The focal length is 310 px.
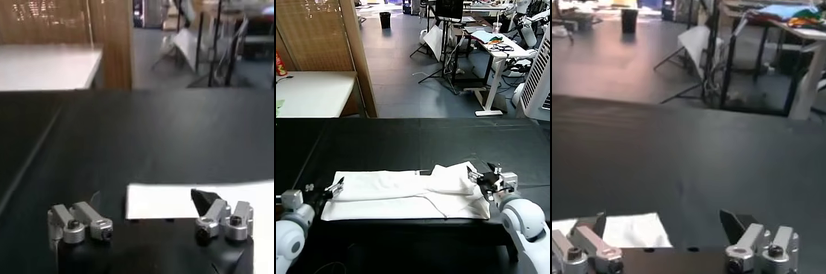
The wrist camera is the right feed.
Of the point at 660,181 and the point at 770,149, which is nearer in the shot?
the point at 660,181

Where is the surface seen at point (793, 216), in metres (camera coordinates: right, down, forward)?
(0.115, 0.089, 0.354)

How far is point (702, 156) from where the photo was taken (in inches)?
17.28

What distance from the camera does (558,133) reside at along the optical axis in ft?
1.476

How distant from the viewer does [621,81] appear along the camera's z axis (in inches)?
120.18

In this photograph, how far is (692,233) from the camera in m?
0.312

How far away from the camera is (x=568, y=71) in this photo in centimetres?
313.1

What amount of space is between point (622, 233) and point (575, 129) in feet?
0.759

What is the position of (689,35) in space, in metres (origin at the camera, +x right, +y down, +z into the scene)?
(-0.007, -1.037, 3.181)

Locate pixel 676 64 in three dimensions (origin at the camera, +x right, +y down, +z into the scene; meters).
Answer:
(-0.161, -0.862, 3.668)

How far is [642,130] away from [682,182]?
0.138 m

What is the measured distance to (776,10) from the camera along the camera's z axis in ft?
5.599

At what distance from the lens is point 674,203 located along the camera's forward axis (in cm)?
34.9

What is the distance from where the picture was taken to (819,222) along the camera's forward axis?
35.1 cm

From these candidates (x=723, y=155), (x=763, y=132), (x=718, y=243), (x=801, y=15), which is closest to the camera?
(x=718, y=243)

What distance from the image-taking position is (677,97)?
8.795 feet

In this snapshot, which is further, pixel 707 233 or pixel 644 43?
pixel 644 43

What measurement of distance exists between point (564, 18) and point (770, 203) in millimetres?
5595

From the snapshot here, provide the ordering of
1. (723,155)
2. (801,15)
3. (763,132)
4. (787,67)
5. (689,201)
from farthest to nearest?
1. (787,67)
2. (801,15)
3. (763,132)
4. (723,155)
5. (689,201)

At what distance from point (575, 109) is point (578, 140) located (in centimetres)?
10.7

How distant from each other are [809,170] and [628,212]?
258mm

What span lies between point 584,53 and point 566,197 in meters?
3.855

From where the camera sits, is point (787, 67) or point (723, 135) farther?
point (787, 67)
